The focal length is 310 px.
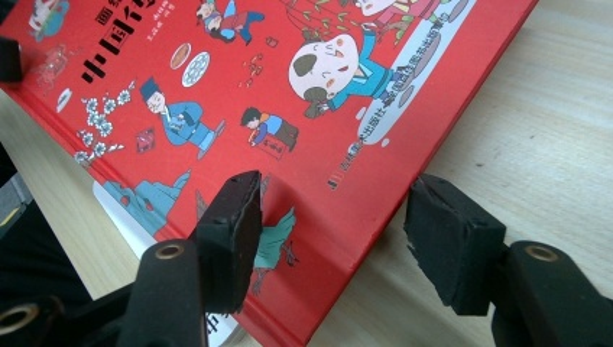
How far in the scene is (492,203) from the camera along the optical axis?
0.377 ft

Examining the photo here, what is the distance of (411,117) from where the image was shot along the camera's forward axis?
0.299ft

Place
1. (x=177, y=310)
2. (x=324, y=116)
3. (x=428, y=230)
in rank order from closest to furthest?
1. (x=177, y=310)
2. (x=428, y=230)
3. (x=324, y=116)

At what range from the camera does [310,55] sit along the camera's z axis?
10.6 centimetres

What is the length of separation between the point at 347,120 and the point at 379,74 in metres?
0.017

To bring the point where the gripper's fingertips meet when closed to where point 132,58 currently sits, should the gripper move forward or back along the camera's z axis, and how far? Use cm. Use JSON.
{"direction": "forward", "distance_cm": 3.0}

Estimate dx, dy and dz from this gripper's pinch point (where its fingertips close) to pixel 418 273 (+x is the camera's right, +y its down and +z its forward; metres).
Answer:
(0.032, 0.028, 0.002)

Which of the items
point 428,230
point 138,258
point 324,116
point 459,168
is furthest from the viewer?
point 138,258

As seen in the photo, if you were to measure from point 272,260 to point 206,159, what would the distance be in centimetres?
4.5

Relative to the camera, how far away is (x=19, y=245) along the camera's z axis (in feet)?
0.887

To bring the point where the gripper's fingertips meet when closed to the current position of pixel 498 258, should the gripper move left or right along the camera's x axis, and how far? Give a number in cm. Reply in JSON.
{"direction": "right", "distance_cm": 3.1}

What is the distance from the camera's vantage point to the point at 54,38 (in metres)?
0.167

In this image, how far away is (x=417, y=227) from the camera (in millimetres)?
84

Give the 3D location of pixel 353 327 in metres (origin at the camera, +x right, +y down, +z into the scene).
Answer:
(0.018, 0.056, 0.115)

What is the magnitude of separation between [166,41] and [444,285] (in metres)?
0.141

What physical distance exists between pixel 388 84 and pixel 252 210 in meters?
0.055

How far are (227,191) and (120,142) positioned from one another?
0.080m

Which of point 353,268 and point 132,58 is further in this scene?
point 132,58

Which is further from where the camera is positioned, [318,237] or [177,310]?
[318,237]

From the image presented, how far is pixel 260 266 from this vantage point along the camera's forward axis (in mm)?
97

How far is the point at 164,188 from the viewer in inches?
4.68

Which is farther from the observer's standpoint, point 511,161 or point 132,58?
point 132,58

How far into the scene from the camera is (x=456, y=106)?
0.088 meters

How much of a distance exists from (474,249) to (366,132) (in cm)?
4.5

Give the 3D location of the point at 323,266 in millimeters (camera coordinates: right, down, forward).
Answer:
(5, 27, 92)

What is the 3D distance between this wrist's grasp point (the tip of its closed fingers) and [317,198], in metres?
0.017

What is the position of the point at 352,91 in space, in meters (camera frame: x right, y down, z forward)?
(0.015, -0.026, 0.099)
